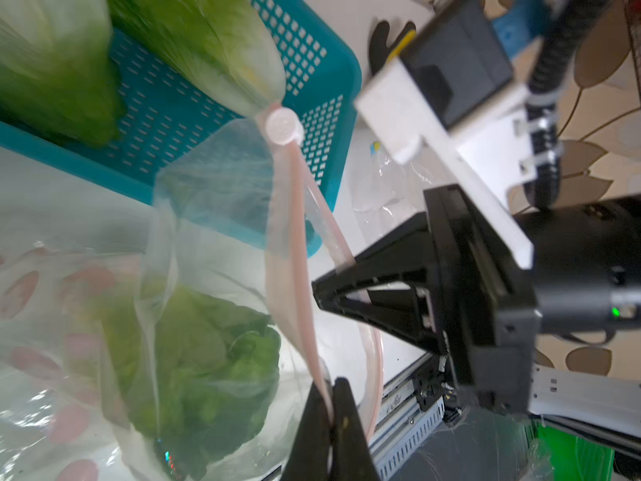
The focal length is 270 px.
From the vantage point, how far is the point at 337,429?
0.231 ft

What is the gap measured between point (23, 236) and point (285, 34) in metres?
0.340

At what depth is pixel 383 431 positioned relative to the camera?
438 mm

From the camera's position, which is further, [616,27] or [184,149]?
[616,27]

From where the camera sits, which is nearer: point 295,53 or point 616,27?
point 295,53

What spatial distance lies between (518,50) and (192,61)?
11.61 inches

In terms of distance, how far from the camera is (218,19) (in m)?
0.257

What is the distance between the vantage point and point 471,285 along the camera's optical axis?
4.87 inches

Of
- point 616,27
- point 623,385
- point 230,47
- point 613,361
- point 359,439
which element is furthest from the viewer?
point 613,361

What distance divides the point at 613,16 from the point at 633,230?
66.7 centimetres

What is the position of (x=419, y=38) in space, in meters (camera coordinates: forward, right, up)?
(0.088, 0.033, 0.063)

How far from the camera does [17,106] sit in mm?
204

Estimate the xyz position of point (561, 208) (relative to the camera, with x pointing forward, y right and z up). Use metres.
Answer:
(0.134, 0.125, 0.016)

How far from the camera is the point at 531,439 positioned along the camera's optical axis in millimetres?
713

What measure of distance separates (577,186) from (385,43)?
1.639 ft

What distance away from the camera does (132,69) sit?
0.298 metres

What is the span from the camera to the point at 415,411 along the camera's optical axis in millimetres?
482
